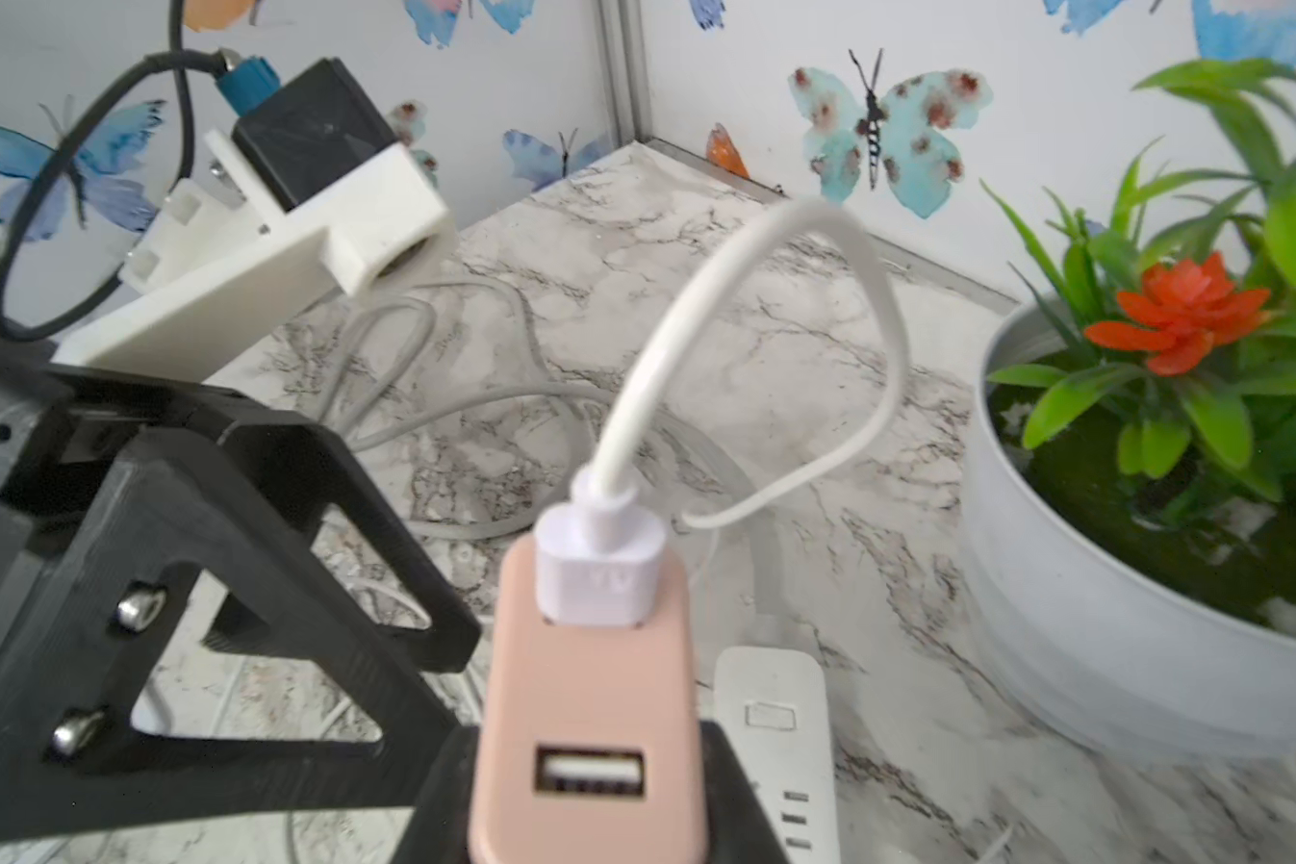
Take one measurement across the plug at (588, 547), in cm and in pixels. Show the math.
Actual size: about 1.5 cm
Endpoints: (536, 545), (664, 550)
Apparent size = sqrt((664 - 536)^2 + (550 - 545)^2) = 128 px
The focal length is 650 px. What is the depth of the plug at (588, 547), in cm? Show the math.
Depth = focal length * actual size / apparent size = 650 * 1.5 / 128 = 7.6 cm
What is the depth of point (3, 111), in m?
0.44
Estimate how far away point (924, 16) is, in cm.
38.1
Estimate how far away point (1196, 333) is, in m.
0.15
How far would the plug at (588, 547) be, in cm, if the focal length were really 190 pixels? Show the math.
Depth = focal length * actual size / apparent size = 190 * 1.5 / 128 = 2.2 cm
